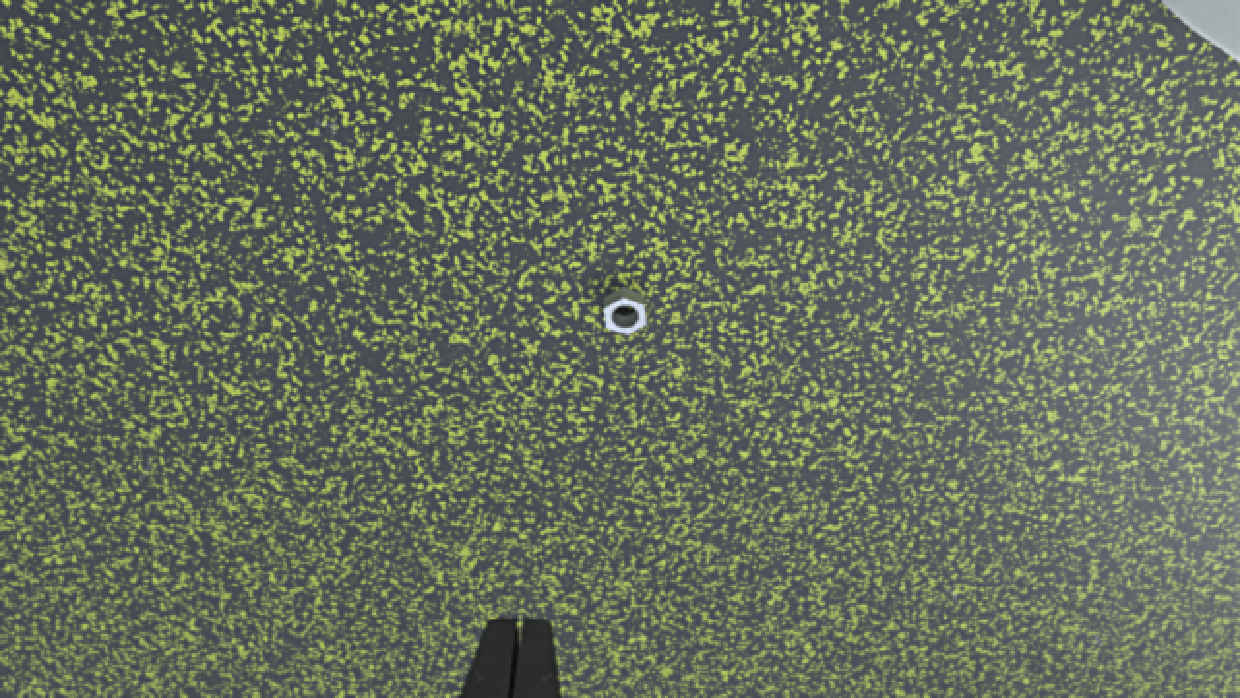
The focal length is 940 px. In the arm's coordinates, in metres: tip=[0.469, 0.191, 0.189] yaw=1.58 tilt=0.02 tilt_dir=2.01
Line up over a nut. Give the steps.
Nut: at (630, 320)
Spot straight below the gripper: (555, 232)
Offset right in the picture ≈ 0.018 m
Offset up in the picture ≈ -0.023 m
Picture right, in the arm's axes = (cos(yaw), sin(yaw)) = (cos(1.58), sin(1.58)) = (-0.009, 1.000)
Picture up, in the arm's axes = (-sin(yaw), cos(yaw)) = (-1.000, -0.009)
Move = offset right · picture right + offset up · picture up = 0.018 · (-0.009, 1.000) + (-0.023) · (-1.000, -0.009) = (0.023, 0.018) m
Target = tip + move = (0.469, 0.191) + (0.023, 0.018) = (0.492, 0.209) m
Length of the move = √(0.023² + 0.018²) = 0.029 m
Lined up already (within 0.02 m)? 0.029 ≥ 0.02, so no
